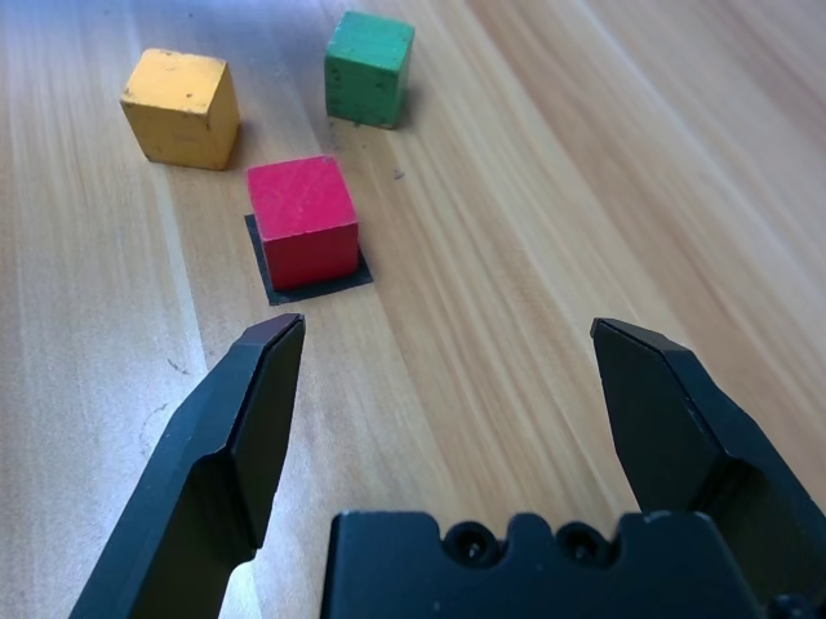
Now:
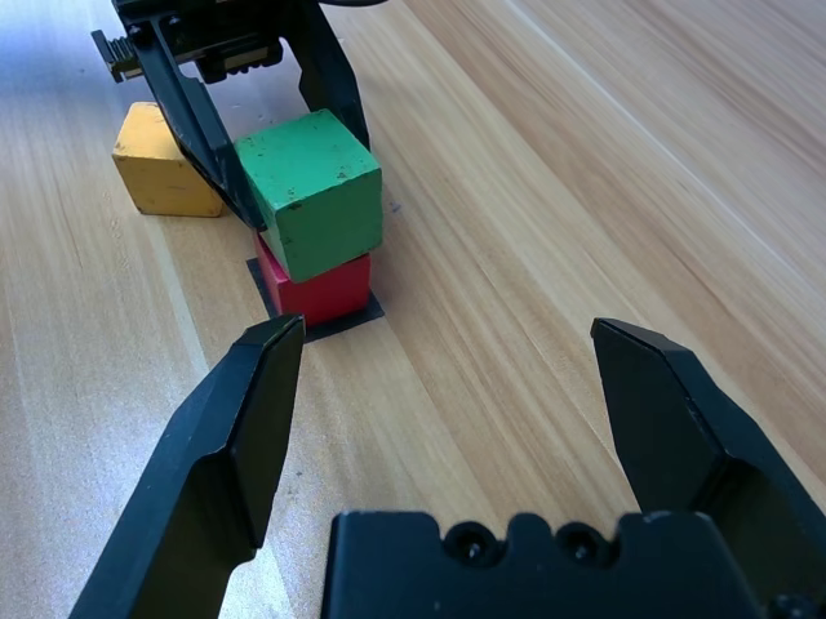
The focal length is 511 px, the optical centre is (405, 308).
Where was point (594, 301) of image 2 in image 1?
[587, 287]
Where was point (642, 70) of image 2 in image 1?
[681, 49]
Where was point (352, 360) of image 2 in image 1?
[335, 323]
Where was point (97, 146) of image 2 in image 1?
[113, 88]
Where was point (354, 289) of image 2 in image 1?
[345, 253]
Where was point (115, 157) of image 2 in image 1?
[123, 103]
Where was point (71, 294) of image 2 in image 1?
[75, 234]
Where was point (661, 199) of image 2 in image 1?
[677, 189]
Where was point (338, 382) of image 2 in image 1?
[318, 342]
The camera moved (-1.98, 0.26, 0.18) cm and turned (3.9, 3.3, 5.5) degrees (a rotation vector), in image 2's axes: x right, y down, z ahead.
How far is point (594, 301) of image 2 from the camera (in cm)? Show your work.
In image 1: (587, 287)
Lens distortion: small
Corrected for the turn = (587, 287) rotated by (-3.9, -3.3, -5.5) degrees = (553, 306)
Disparity in x = 553 − 594 = -41 px
Pixels from centre = 553 − 405 = 148 px
Depth = (focal length × move right − pixels from centre × move ahead) ÷ disparity = (511 × (-1.98) − 148 × 0.18) ÷ (-41) = (-1011.78 − 26.64) ÷ (-41) = -1038.42 ÷ (-41) = 25.3 cm
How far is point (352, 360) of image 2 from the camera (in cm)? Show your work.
In image 1: (335, 323)
Lens distortion: small
Corrected for the turn = (335, 323) rotated by (-3.9, -3.3, -5.5) degrees = (308, 366)
Disparity in x = 308 − 352 = -44 px
Pixels from centre = 308 − 405 = -97 px
Depth = (focal length × move right − pixels from centre × move ahead) ÷ disparity = (511 × (-1.98) − (-97) × 0.18) ÷ (-44) = (-1011.78 − (-17.46)) ÷ (-44) = -994.32 ÷ (-44) = 22.6 cm
